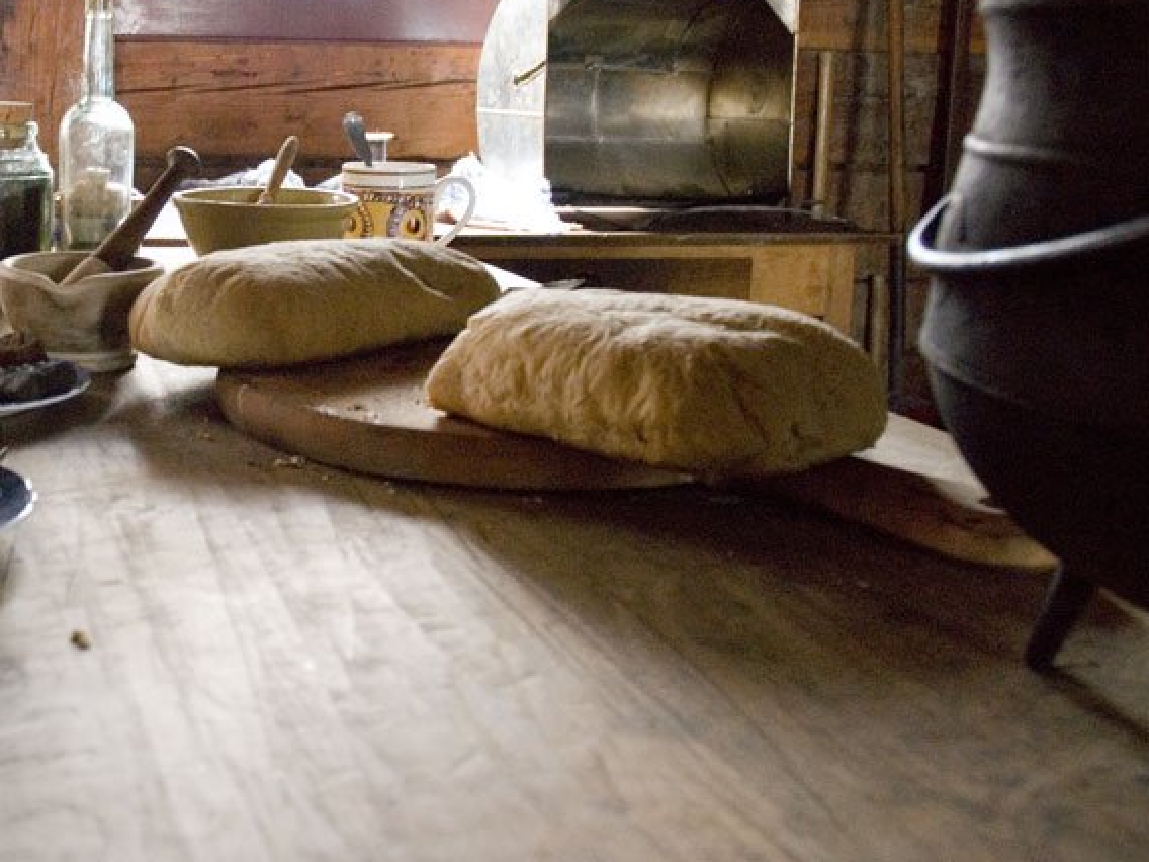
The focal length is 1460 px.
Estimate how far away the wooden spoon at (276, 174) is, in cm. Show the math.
Edges: (296, 136), (262, 204)
Physical size across the line of sight ≈ 8.2 cm
Apparent size = √((296 − 262)² + (204 − 136)²) = 76 px
Depth = focal length × physical size ÷ apparent size = 1460 × 8.2 ÷ 76 = 157.5 cm
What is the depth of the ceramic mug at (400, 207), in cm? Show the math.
Edges: (341, 189), (477, 200)
Physical size across the line of sight ≈ 16.6 cm
Apparent size = √((477 − 341)² + (200 − 189)²) = 136 px
Depth = focal length × physical size ÷ apparent size = 1460 × 16.6 ÷ 136 = 178.2 cm
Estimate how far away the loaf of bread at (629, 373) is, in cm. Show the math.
Edges: (429, 370), (887, 417)
Physical size across the line of sight ≈ 30.1 cm
Apparent size = √((887 − 429)² + (417 − 370)²) = 460 px
Depth = focal length × physical size ÷ apparent size = 1460 × 30.1 ÷ 460 = 95.5 cm
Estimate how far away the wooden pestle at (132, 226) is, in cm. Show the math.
Edges: (187, 146), (69, 286)
Physical size across the line of sight ≈ 17.4 cm
Apparent size = √((187 − 69)² + (286 − 146)²) = 183 px
Depth = focal length × physical size ÷ apparent size = 1460 × 17.4 ÷ 183 = 138.8 cm
